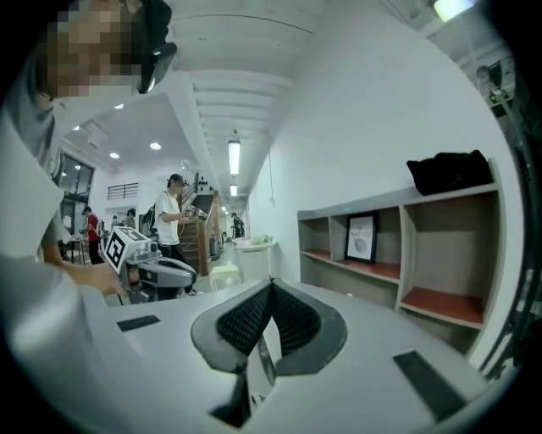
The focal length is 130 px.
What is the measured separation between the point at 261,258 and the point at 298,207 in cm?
68.9

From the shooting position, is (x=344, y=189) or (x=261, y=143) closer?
(x=344, y=189)

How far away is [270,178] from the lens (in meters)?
1.997

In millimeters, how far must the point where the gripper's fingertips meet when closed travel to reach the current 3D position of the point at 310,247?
878

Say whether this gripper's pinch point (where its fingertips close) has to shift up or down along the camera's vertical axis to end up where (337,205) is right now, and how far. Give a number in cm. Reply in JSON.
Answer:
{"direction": "up", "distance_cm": 11.8}

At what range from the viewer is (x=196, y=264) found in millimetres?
2483

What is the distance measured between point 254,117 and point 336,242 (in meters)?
2.163

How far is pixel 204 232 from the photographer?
2.590 m

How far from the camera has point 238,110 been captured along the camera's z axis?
1.590 meters

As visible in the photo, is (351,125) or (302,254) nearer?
(351,125)

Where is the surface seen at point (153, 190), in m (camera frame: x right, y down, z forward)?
(-3.361, -0.743, 2.837)

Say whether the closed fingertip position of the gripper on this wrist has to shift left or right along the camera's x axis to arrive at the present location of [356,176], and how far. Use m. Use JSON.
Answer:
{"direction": "right", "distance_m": 0.436}

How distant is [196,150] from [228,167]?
1277mm

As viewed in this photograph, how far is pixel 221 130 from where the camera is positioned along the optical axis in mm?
1978

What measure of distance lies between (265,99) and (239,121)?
60.2cm

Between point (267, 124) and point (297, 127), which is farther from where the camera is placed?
point (267, 124)

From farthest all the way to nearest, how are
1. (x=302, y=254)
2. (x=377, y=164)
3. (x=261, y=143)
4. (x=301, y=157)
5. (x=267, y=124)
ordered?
(x=261, y=143) → (x=267, y=124) → (x=301, y=157) → (x=302, y=254) → (x=377, y=164)

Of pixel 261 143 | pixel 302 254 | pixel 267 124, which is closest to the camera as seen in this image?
pixel 302 254

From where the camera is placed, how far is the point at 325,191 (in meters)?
0.818

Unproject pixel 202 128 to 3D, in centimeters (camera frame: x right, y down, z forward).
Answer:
(-118.6, -150.6, 178.4)

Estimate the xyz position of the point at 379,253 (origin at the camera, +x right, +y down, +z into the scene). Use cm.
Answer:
(47.0, 16.0, 45.4)

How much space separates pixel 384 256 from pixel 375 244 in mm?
66

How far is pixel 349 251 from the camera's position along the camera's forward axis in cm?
58.8

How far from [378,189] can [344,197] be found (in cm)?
20.9

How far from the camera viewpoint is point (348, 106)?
1.714 ft

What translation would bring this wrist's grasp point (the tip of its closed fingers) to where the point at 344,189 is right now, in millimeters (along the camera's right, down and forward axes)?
(410, -204, 550)

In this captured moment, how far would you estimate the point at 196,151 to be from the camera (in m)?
2.112
